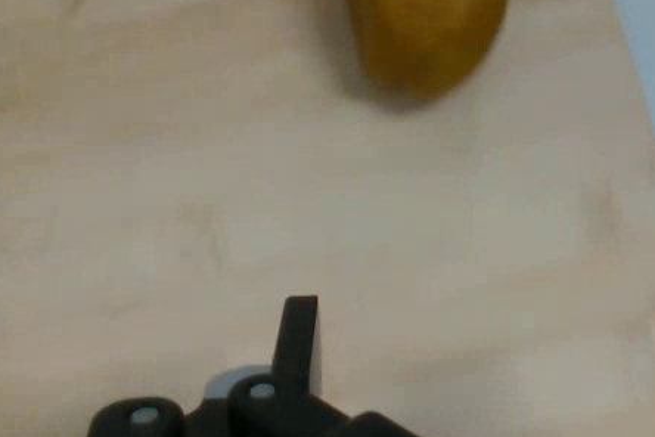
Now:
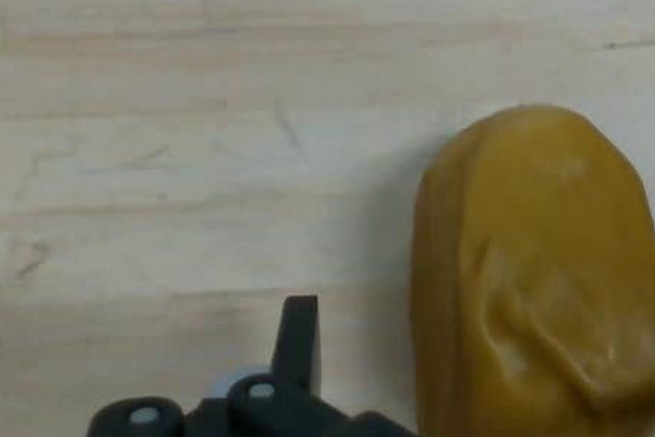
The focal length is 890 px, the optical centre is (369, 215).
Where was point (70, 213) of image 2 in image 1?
out of view
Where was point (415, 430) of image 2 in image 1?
[359, 71]
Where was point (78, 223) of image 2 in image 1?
out of view
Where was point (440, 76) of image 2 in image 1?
out of view
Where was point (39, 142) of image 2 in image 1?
out of view
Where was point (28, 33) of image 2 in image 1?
out of view
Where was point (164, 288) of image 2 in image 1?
[168, 4]
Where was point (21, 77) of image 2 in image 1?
out of view
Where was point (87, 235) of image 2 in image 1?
out of view
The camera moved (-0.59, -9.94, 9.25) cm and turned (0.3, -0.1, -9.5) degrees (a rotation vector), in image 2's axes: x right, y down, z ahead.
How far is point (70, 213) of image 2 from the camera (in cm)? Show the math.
Match in image 1: out of view, so can't triangulate
Depth by eye ≈ 22.1 cm
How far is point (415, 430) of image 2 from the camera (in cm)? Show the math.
Match in image 1: (359, 71)
Lens distortion: small
Corrected for the turn = (359, 71) rotated by (-0.3, 0.1, 9.5) degrees = (384, 76)
Disparity in y = 76 − 430 = -354 px
Pixels from centre = 76 − 215 = -139 px
Depth = (focal length × move down − pixels from centre × move ahead) ÷ disparity = (890 × (-9.94) − (-139) × 9.25) ÷ (-354) = (-8846.6 − (-1285.75)) ÷ (-354) = -7560.85 ÷ (-354) = 21.4 cm
